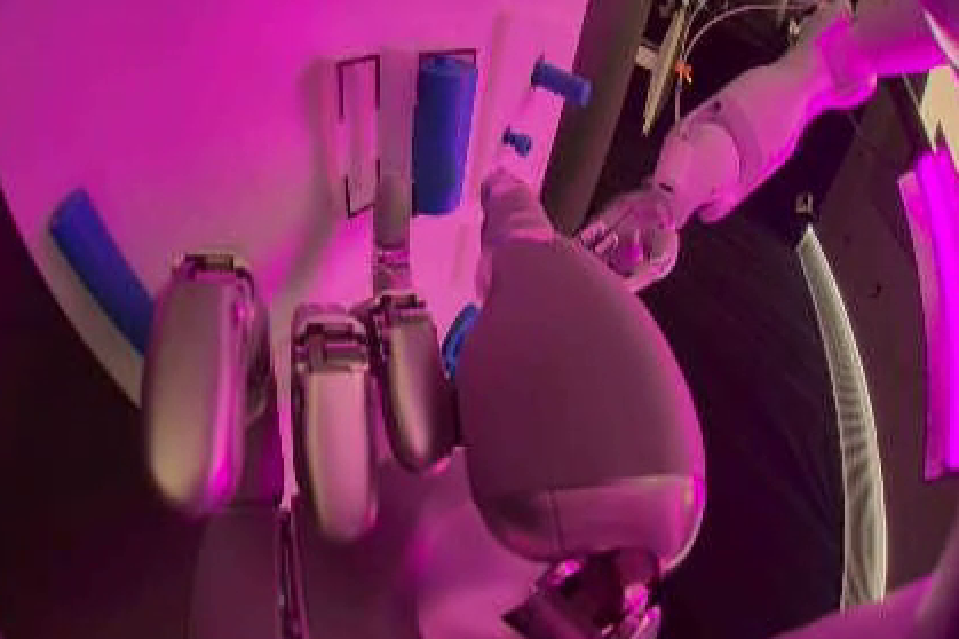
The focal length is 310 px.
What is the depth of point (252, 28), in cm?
7.7
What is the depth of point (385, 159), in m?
0.134
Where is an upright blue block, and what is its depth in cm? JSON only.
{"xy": [445, 129], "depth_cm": 13.0}
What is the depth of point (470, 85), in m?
0.124
